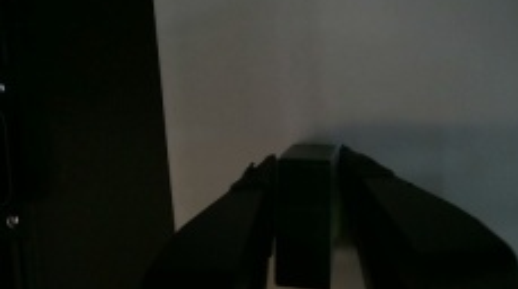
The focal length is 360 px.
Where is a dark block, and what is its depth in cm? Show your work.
Position in the image: (308, 215)
Endpoints: (277, 214), (332, 218)
Apparent size = √((332 − 277)² + (218 − 214)²) = 55 px
Actual size ≈ 1.9 cm
Distance = focal length × actual size ÷ apparent size = 360 × 1.9 ÷ 55 = 12.4 cm
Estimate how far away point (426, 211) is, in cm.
9.1
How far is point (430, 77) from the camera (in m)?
0.150
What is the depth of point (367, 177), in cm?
11.3
